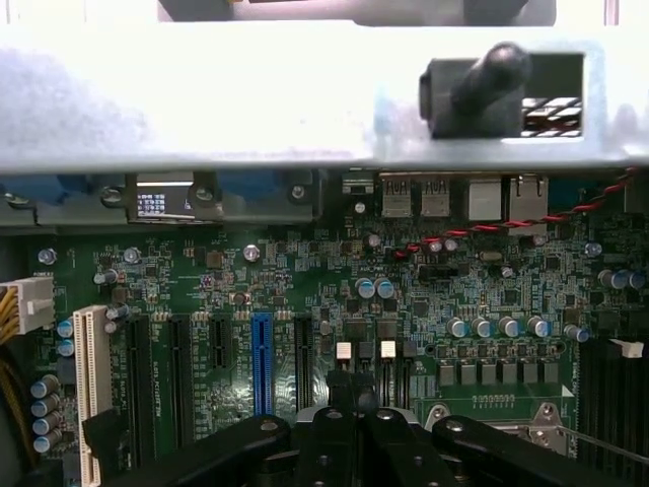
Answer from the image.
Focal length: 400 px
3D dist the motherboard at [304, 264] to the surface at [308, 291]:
1.4 cm.
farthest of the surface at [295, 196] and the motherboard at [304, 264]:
The motherboard at [304, 264].
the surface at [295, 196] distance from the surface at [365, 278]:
11.7 cm.
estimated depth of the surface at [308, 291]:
19.8 cm.
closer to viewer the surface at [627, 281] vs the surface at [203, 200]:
The surface at [203, 200].
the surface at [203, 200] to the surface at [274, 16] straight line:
15.7 cm.
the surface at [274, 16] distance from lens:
20.1 cm.
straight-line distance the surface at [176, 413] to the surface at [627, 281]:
23.1 cm.
